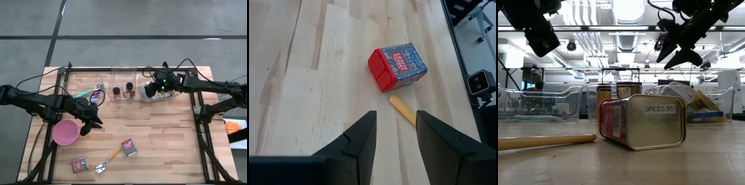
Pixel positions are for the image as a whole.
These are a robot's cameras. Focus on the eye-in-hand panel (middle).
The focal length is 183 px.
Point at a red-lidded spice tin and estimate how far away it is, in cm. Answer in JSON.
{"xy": [396, 67], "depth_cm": 29.2}
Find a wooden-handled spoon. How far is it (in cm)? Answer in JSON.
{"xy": [403, 109], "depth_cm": 30.9}
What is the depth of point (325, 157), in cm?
3.5
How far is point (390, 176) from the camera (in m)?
0.257
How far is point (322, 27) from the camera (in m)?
0.323
